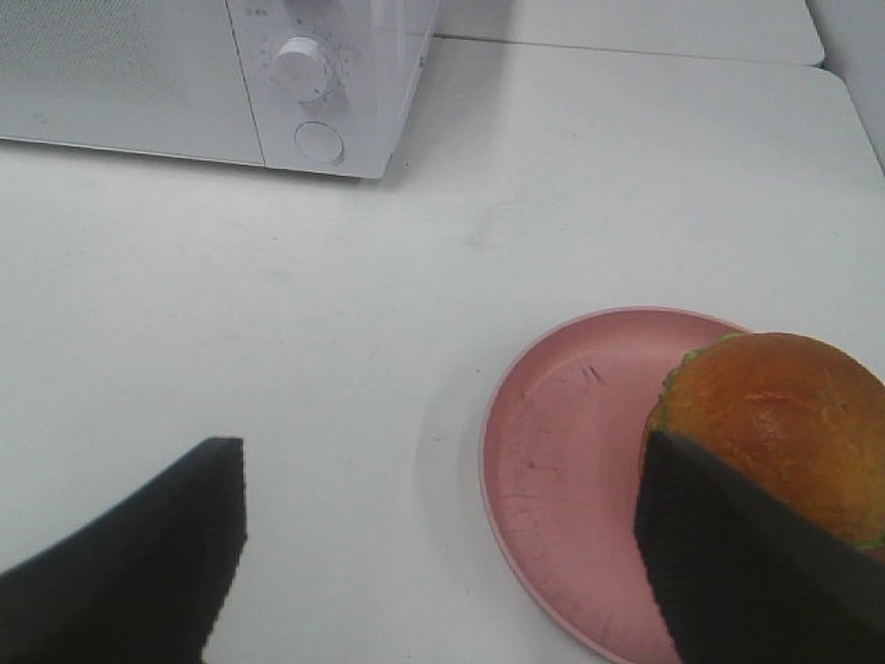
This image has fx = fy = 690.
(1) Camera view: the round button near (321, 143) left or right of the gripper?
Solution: Left
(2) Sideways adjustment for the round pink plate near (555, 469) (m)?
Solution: 0.066 metres right
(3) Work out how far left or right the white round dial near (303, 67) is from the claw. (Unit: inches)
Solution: 3.2 inches left
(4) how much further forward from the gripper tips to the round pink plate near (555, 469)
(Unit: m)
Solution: 0.221 metres
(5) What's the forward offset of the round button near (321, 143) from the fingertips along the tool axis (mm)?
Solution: 413 millimetres
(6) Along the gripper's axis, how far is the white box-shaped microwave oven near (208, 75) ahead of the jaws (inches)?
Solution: 15.8 inches
